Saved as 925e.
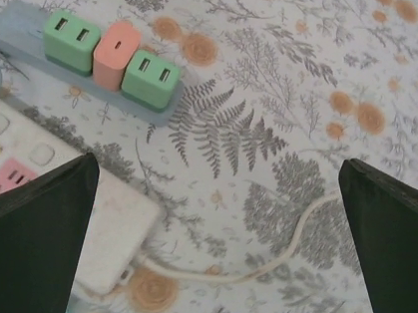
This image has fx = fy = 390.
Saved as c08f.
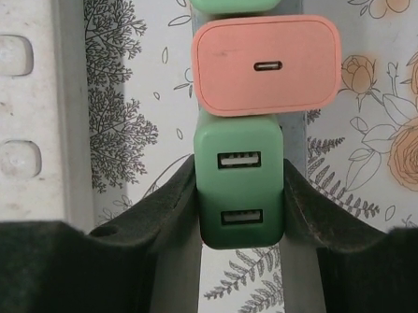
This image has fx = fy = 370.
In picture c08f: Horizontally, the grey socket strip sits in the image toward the right.
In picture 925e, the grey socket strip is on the left.
